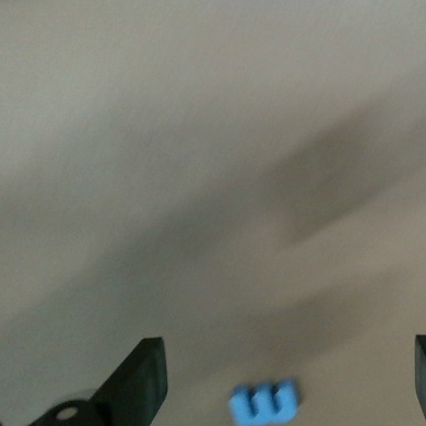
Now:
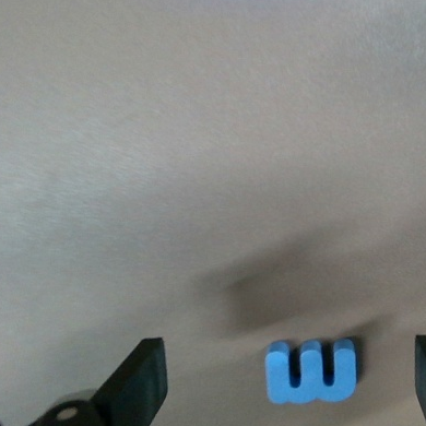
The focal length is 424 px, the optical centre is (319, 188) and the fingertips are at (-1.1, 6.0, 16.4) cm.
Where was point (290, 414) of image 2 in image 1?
out of view
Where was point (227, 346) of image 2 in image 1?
[201, 388]
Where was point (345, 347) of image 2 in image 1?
[287, 387]
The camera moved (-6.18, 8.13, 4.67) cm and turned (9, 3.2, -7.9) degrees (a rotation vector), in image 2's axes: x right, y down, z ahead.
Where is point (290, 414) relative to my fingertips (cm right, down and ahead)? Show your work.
In image 1: out of view, so can't triangulate
Depth ≈ 18.4 cm
Right of the camera = (x − centre x) × depth ÷ focal length = (290 − 319) × 18.4 ÷ 424 = -1.3 cm
Down from the camera = (y − centre y) × depth ÷ focal length = (414 − 188) × 18.4 ÷ 424 = 9.8 cm
From the fingertips = (right, down, depth) − fingertips = (-1.3, 9.8, 18.4) − (-1.1, 6.0, 16.4) = (-0.2, 3.8, 2.0) cm
Between the fingers? no
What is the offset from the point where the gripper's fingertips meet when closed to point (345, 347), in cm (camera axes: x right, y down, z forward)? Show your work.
In image 1: (287, 387)
Lens distortion: small
With the camera's turn undone = (287, 387) rotated by (-9, -3.2, 7.9) degrees = (224, 468)
Disparity in x = 224 − 345 = -121 px
Pixels from centre = 224 − 319 = -95 px
Depth = (focal length × move right − pixels from centre × move ahead) ÷ disparity = (424 × (-6.18) − (-95) × 4.67) ÷ (-121) = (-2620.32 − (-443.65)) ÷ (-121) = -2176.67 ÷ (-121) = 18.0 cm
Right of the camera = (x − centre x) × depth ÷ focal length = (345 − 319) × 18.0 ÷ 424 = 1.1 cm
Down from the camera = (y − centre y) × depth ÷ focal length = (347 − 188) × 18.0 ÷ 424 = 6.8 cm
From the fingertips = (right, down, depth) − fingertips = (1.1, 6.8, 18.0) − (-1.1, 6.0, 16.4) = (2.2, 0.8, 1.6) cm
Between the fingers? maybe
